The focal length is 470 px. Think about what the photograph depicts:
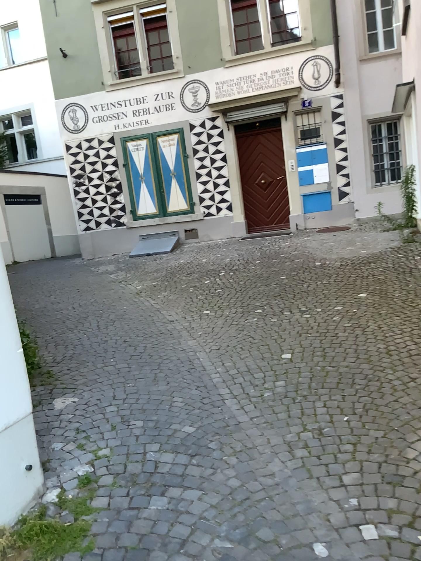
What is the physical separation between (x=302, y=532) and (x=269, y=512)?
171 millimetres

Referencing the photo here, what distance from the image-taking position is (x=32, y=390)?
3277mm

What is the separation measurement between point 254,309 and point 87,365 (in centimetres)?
183

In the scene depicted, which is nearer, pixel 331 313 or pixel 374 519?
pixel 374 519

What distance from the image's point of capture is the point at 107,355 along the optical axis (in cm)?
399

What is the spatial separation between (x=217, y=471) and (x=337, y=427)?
704 millimetres

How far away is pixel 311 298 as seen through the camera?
15.7 feet

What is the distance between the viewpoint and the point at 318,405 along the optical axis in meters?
2.75

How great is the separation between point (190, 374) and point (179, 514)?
1.55 m

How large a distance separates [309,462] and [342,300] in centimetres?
252

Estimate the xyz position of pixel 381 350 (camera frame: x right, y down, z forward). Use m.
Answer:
(1.23, 0.54, 3.33)

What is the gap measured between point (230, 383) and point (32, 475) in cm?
152

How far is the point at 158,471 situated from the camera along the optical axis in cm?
226

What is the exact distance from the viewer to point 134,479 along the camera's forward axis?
2191 millimetres

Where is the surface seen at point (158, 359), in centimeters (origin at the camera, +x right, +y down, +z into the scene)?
(-42, 70, 382)

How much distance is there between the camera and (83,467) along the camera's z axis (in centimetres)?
232

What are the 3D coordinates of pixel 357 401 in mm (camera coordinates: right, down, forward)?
(860, 737, 2713)

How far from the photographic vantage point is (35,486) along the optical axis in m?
2.03

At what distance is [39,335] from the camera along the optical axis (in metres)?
4.73
